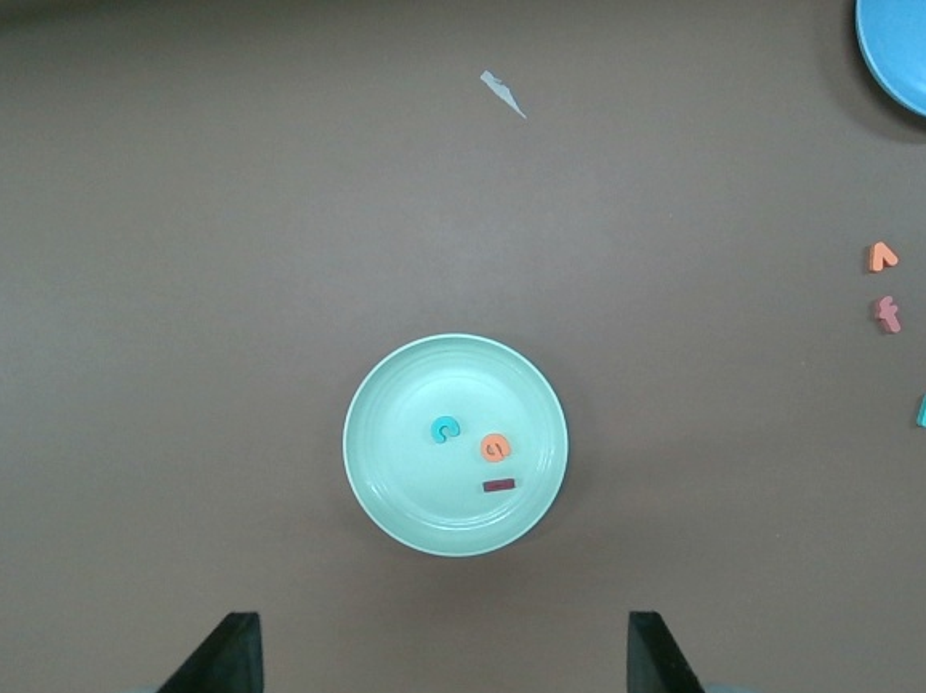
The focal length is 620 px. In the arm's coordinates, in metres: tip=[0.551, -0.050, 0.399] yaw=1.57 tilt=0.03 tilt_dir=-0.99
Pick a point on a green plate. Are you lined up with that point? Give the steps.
Green plate: at (454, 420)
Going straight down, the gripper lands at: (484, 414)
Error right in the image ≈ -0.028 m
Error up in the image ≈ -0.004 m
Image right, in the arm's axes = (cos(yaw), sin(yaw)) = (cos(1.57), sin(1.57)) = (0.001, 1.000)
Image up, in the arm's axes = (-sin(yaw), cos(yaw)) = (-1.000, 0.001)
Move = error right · image right + error up · image up = -0.028 · (0.001, 1.000) + (-0.004) · (-1.000, 0.001) = (0.004, -0.028) m
New position = tip + move = (0.551, -0.050) + (0.004, -0.028) = (0.555, -0.078) m
Distance to move = √(0.004² + (-0.028)²) = 0.028 m
Lined up (within 0.02 m)? 0.028 ≥ 0.02, so no
